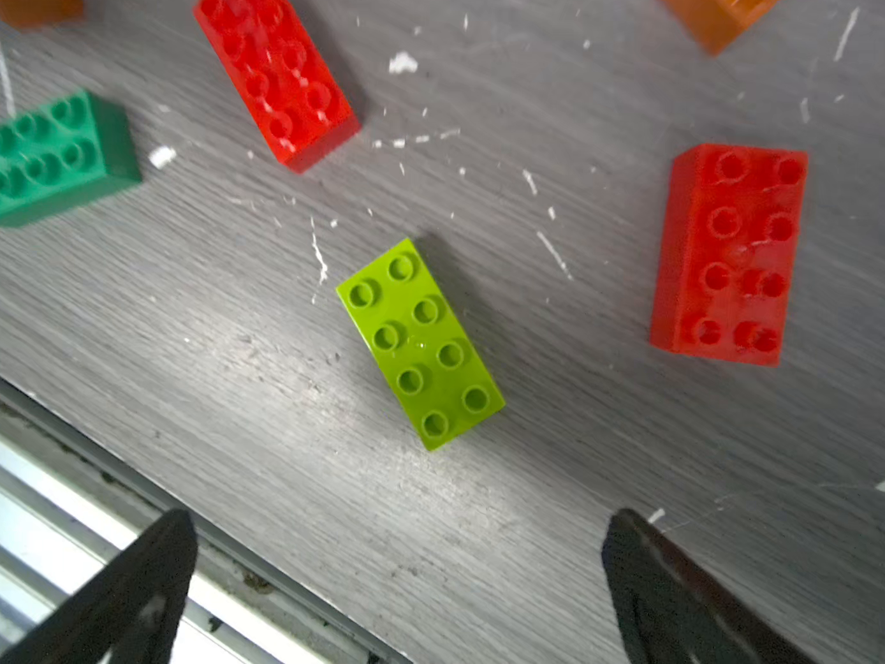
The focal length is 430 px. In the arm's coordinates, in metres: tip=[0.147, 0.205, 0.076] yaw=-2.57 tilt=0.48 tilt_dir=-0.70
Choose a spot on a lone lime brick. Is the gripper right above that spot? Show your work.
Lone lime brick: at (419, 343)
Spot straight below the gripper: (433, 442)
Error right in the image ≈ -0.005 m
Error up in the image ≈ 0.032 m
Image right, in the arm's axes = (cos(yaw), sin(yaw)) = (cos(-2.57), sin(-2.57)) = (-0.841, -0.541)
Image up, in the arm's axes = (-sin(yaw), cos(yaw)) = (0.541, -0.841)
Move = error right × image right + error up × image up = -0.005 × (-0.841, -0.541) + 0.032 × (0.541, -0.841) = (0.022, -0.024) m
Goal = tip + move = (0.147, 0.205) + (0.022, -0.024) = (0.169, 0.181) m
Distance to move = √(0.022² + (-0.024)²) = 0.033 m
Lined up (within 0.02 m)? 0.033 ≥ 0.02, so no
